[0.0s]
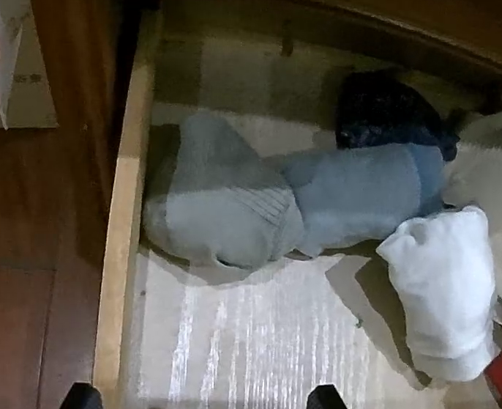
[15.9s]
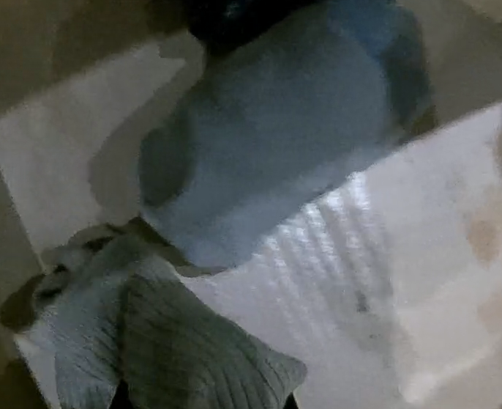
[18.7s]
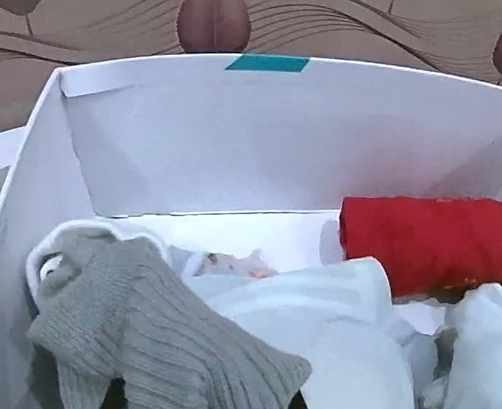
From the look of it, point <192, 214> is 28.6 centimeters from the camera.
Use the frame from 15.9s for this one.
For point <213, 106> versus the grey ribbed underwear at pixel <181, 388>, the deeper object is point <213, 106>.
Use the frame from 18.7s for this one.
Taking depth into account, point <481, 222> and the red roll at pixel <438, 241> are 3.2 centimeters apart.
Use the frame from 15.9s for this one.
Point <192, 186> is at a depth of 13.7 centimeters.
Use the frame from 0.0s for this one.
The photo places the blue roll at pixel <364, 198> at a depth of 23.6 centimeters.
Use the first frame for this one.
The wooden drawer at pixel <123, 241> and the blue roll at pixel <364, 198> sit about 12.9 centimeters from each other.
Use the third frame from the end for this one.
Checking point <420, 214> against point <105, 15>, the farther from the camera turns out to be point <420, 214>.
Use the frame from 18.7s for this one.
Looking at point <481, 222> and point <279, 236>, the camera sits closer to point <481, 222>.
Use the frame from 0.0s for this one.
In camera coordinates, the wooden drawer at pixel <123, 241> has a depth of 17.6 centimeters.
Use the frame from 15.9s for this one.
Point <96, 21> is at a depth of 17.3 centimeters.
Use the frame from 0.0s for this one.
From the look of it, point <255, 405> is 22.4 centimeters from the camera.
